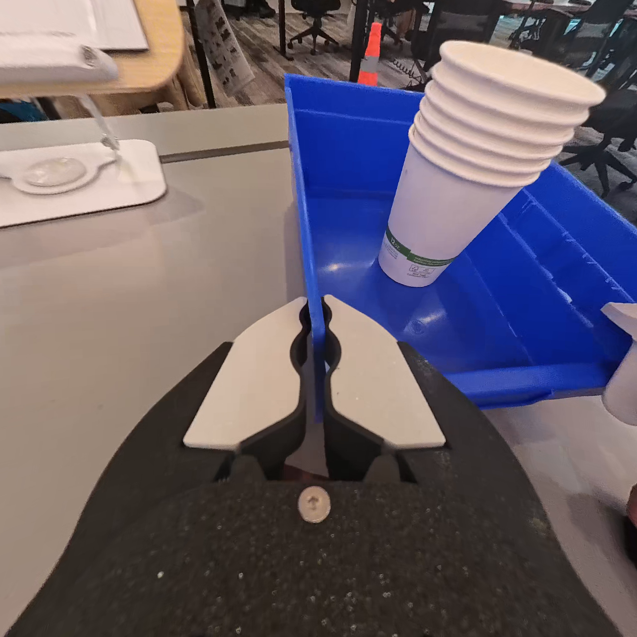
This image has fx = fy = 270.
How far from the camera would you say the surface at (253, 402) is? 7 centimetres.
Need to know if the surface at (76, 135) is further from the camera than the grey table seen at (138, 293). Yes.
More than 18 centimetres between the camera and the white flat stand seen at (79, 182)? Yes.
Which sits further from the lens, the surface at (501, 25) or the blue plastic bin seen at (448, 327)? The surface at (501, 25).
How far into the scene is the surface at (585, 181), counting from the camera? 193 centimetres.
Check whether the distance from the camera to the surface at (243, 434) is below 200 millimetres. Yes.
